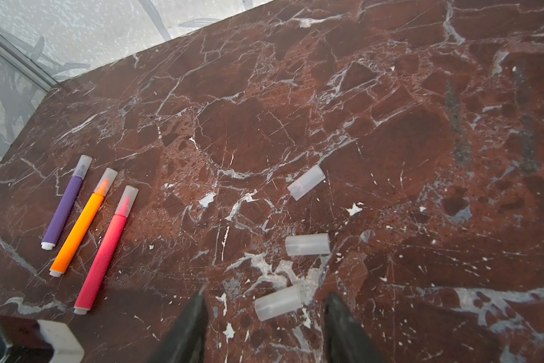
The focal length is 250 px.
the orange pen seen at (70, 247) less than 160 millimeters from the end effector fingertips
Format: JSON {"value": false}
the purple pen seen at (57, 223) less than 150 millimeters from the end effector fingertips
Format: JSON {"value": false}
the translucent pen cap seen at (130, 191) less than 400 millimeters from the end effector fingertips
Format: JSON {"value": true}
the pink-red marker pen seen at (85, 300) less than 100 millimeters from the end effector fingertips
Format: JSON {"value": false}
